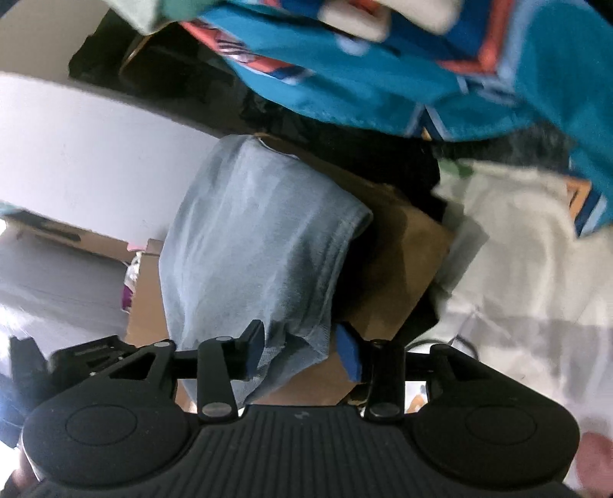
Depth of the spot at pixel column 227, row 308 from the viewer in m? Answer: 0.225 m.
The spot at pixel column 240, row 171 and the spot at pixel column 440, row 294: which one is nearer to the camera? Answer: The spot at pixel column 440, row 294.
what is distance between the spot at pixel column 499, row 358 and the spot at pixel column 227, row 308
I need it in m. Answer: 0.207 m.
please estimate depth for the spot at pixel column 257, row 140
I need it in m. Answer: 0.296 m.
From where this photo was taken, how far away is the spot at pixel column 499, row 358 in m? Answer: 0.150 m.
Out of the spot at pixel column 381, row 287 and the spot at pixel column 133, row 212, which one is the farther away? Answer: The spot at pixel column 133, row 212.
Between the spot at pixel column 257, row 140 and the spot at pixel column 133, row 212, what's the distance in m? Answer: 0.287 m.
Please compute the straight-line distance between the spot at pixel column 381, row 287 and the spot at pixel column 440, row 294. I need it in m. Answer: 0.052 m.
